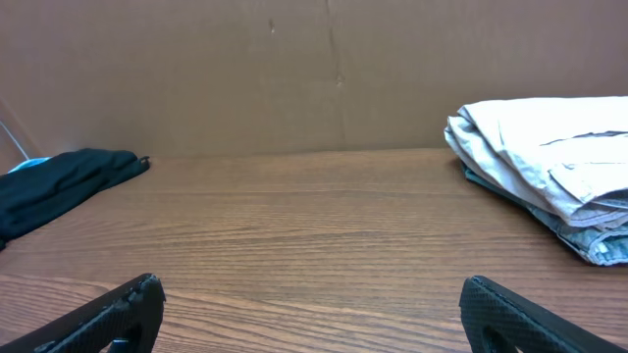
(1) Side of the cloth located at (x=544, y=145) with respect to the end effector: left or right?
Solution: Right
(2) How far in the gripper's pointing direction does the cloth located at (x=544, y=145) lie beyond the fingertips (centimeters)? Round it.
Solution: 25 cm
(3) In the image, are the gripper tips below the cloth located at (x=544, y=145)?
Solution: Yes
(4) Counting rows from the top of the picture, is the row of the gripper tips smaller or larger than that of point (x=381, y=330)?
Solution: Smaller
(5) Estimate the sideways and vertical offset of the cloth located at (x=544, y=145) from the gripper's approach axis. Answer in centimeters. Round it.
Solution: 25 cm right / 4 cm down
